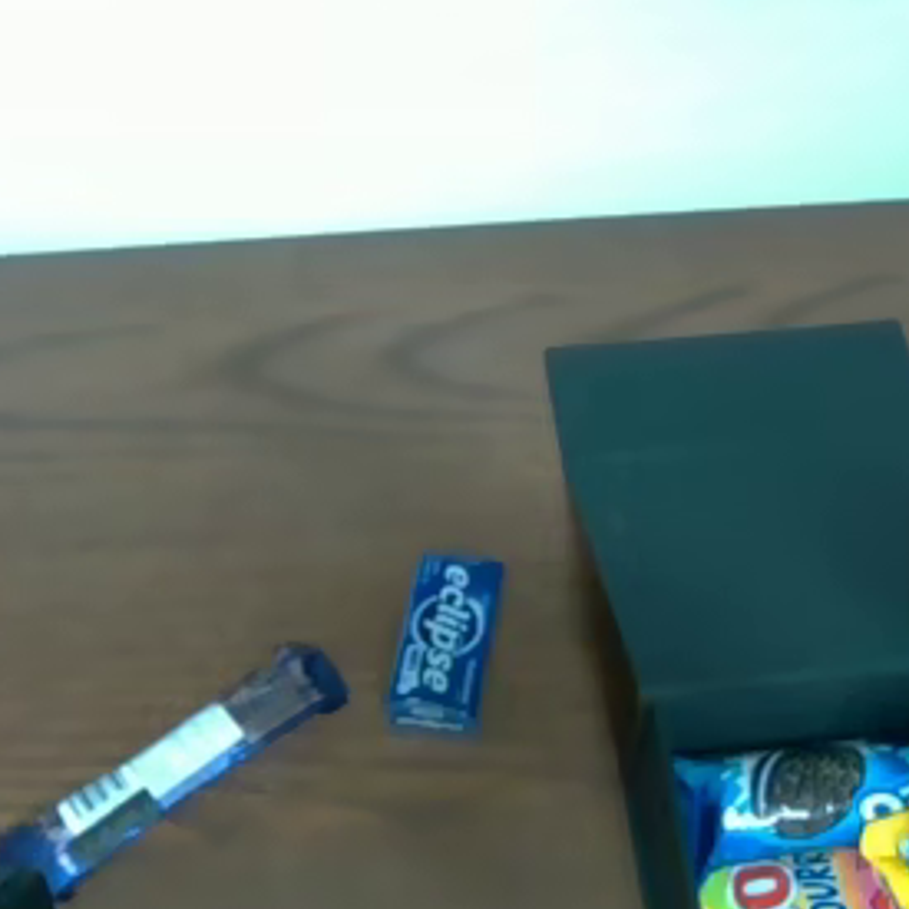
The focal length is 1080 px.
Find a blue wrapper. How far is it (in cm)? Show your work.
Position in the image: (451, 619)
Endpoints: (429, 729), (460, 557)
Apparent span = √((460 - 429)² + (729 - 557)²) = 175 px
True span ≈ 7.9 cm
Distance = focal length × true span / apparent span = 1080 × 7.9 / 175 = 48.8 cm
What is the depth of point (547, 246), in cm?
62.4
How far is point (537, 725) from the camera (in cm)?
46.5
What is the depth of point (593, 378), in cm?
56.8
